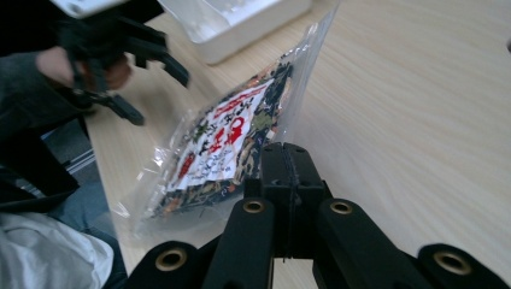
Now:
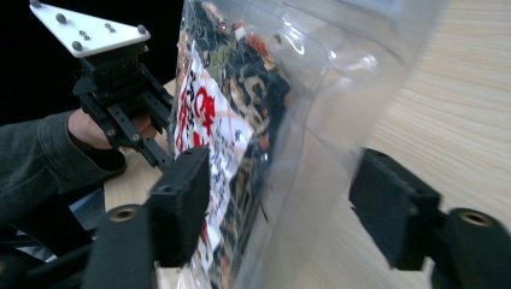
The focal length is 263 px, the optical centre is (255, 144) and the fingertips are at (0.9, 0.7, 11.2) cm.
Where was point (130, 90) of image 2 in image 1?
[112, 45]
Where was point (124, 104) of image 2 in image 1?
[105, 57]
